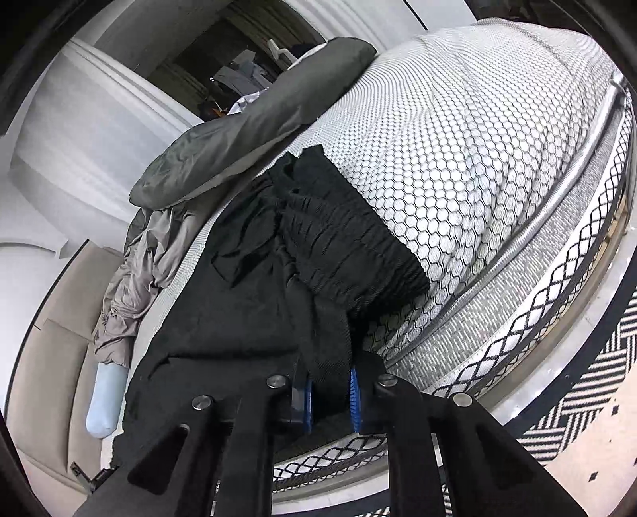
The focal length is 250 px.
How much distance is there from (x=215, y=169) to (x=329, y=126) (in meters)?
0.319

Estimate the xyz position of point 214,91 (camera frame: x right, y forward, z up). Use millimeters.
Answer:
(-1556, 2441, 2474)

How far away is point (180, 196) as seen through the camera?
0.620 m

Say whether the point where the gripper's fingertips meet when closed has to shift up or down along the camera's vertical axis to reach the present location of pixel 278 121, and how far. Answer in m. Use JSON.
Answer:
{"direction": "up", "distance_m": 0.376}

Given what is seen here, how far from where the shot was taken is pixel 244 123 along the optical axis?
0.471 m

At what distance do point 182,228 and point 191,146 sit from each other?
0.979 feet

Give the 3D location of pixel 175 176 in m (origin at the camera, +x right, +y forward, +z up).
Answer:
(-0.448, 0.583, 0.274)

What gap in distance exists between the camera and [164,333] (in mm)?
410

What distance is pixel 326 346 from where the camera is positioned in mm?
94

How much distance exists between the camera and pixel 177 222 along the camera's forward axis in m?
0.734

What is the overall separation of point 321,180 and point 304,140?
0.375m

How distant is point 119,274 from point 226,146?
1.064 meters

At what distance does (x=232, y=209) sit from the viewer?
347 mm

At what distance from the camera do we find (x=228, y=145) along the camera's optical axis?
1.632 feet

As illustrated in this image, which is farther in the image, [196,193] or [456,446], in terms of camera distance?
[196,193]

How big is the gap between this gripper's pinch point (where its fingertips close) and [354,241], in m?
0.053

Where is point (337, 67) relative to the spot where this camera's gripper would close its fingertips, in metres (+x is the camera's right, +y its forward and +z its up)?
(0.026, 0.331, 0.551)

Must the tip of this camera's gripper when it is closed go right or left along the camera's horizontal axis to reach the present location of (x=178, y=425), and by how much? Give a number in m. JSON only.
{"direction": "left", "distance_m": 0.044}

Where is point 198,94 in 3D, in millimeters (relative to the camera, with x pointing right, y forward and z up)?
(-1780, 2355, 2429)

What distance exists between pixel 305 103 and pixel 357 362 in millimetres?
568

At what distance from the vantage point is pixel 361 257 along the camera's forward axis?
4.86 inches

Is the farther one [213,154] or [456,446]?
[213,154]

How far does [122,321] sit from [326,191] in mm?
1243

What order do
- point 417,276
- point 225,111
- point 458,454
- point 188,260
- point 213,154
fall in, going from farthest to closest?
point 225,111 → point 188,260 → point 213,154 → point 417,276 → point 458,454

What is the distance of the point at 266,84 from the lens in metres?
2.658

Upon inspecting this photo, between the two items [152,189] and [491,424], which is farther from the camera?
[152,189]

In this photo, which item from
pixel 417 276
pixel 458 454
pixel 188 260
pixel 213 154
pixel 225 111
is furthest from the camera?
pixel 225 111
